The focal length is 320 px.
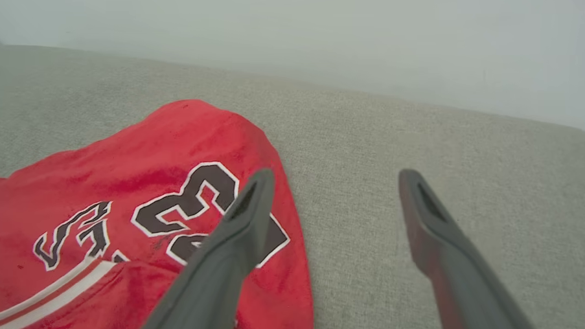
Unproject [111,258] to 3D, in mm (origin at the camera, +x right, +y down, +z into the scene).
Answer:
(-116, 60, 217)

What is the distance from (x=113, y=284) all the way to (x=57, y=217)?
0.092m

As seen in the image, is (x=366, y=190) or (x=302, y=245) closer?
(x=302, y=245)

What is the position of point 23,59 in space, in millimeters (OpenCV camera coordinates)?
(-408, -161, 512)

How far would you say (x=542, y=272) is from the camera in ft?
0.712

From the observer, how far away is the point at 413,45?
0.520 meters

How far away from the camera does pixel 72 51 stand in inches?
21.45

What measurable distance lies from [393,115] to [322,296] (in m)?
0.243

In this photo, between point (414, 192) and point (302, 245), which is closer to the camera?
point (414, 192)

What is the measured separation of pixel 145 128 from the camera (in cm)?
30.6

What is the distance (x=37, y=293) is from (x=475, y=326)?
0.257m

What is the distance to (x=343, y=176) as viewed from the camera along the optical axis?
29.4 centimetres

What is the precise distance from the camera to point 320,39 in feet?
1.872

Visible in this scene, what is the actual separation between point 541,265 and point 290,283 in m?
0.195

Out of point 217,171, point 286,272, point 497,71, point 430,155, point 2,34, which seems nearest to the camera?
point 286,272

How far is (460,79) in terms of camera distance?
1.741 ft

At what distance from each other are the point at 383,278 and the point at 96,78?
1.472ft

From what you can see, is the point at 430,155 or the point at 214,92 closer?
the point at 430,155

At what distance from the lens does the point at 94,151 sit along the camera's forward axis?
0.301 metres

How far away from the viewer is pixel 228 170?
25.8 cm

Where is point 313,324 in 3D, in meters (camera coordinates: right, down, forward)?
(0.014, 0.101, 0.199)

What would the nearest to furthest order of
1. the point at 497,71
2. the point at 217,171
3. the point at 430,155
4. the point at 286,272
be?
1. the point at 286,272
2. the point at 217,171
3. the point at 430,155
4. the point at 497,71

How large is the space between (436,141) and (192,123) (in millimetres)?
252
